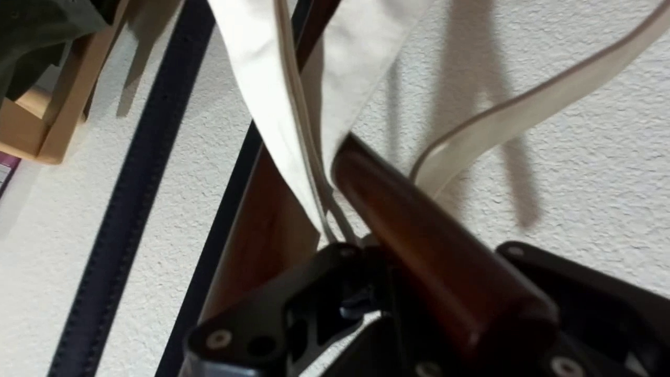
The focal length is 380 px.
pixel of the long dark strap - 130,183
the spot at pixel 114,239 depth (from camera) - 7 inches
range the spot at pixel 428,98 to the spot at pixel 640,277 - 10 inches
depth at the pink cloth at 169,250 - No pink cloth in view
